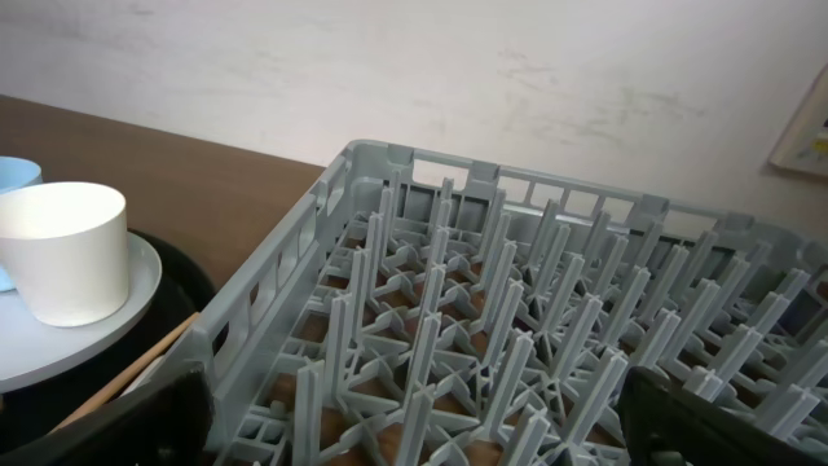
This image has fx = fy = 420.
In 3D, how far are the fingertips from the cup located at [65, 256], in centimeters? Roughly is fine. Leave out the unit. 27
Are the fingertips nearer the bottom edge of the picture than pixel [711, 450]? no
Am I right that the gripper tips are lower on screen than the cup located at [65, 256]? yes
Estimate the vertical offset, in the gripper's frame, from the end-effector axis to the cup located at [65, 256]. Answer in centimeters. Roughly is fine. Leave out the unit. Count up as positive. -5
